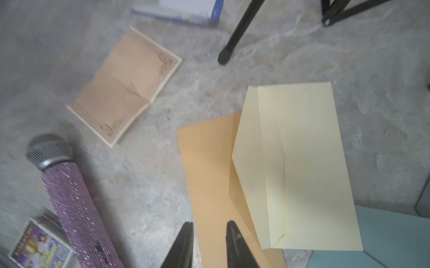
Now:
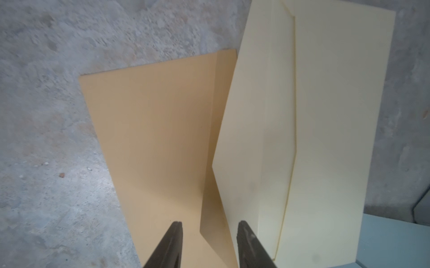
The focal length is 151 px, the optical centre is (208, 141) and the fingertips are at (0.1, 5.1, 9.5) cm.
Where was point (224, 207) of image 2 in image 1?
[243, 189]
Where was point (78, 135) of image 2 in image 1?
[173, 153]
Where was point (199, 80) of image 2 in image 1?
[226, 126]
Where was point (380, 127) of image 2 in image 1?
[348, 142]
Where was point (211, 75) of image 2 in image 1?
[231, 123]
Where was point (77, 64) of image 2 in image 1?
[176, 124]
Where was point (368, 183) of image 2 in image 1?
[352, 183]
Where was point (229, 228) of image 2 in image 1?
[246, 202]
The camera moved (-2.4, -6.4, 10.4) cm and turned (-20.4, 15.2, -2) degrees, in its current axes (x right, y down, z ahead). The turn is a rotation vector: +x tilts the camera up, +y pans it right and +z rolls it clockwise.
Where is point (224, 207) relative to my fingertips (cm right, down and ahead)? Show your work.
Same point in image 1: (243, 189)
Lens distortion: small
Without the rotation = (243, 189) rotated by (20.4, -15.2, 2) degrees = (201, 133)
Disparity in y = 133 - 207 = -74 px
Pixels from centre = 133 - 141 = -8 px
Depth = (focal length × move down - pixels from centre × move ahead) / disparity = (151 × (-6.4) - (-8) × 10.4) / (-74) = (-966.4 - (-83.2)) / (-74) = -883.2 / (-74) = 11.9 cm
Right of the camera ≈ 1.3 cm
Down from the camera ≈ 4.8 cm
Offset = (right, down, depth) - fingertips = (1.3, 4.8, 11.9) - (0.1, 5.1, 9.5) = (1.2, -0.3, 2.4) cm
Between the fingers? no
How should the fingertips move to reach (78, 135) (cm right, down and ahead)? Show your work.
Same point in image 1: (173, 153)
Lens distortion: small
Without the rotation = (173, 153) rotated by (20.4, -15.2, 2) degrees = (125, 94)
Disparity in x = 125 - 78 = 47 px
Pixels from centre = 125 - 208 = -83 px
Depth = (focal length × move right - pixels from centre × move ahead) / disparity = (151 × (-2.4) - (-83) × 10.4) / 47 = (-362.4 - (-863.2)) / 47 = 500.8 / 47 = 10.7 cm
Right of the camera = (x - centre x) × depth / focal length = (78 - 208) × 10.7 / 151 = -9.2 cm
Down from the camera = (y - centre y) × depth / focal length = (135 - 141) × 10.7 / 151 = -0.4 cm
Offset = (right, down, depth) - fingertips = (-9.2, -0.4, 10.7) - (0.1, 5.1, 9.5) = (-9.3, -5.5, 1.2) cm
Between the fingers? no
